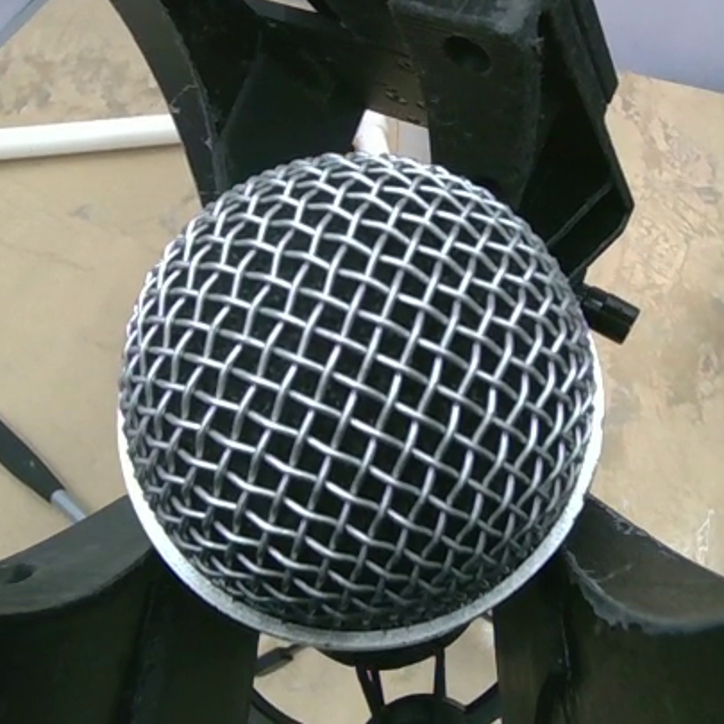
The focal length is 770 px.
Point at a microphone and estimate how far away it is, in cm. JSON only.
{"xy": [363, 379], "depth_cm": 6.9}
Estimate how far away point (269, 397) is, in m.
0.07
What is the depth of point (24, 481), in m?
0.47
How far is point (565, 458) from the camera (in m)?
0.08
